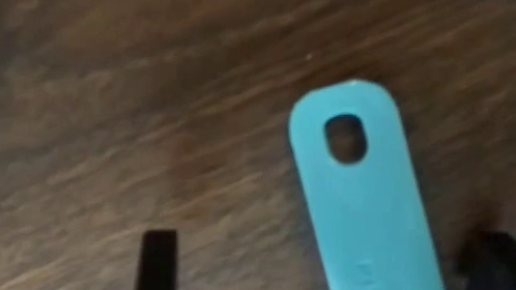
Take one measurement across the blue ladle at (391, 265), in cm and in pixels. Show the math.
Real size ≈ 2.3 cm
Edge pixels: (327, 283), (435, 254)
Size in the image = √((435 − 327)² + (283 − 254)²) = 112 px
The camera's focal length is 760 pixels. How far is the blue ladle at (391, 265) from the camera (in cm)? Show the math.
Distance from the camera = focal length × real size ÷ size in the image = 760 × 2.3 ÷ 112 = 15.6 cm
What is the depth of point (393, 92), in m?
0.155
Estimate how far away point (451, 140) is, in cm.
15.8
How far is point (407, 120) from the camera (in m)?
0.157
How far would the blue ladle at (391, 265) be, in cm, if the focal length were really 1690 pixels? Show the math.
Distance from the camera = focal length × real size ÷ size in the image = 1690 × 2.3 ÷ 112 = 34.7 cm
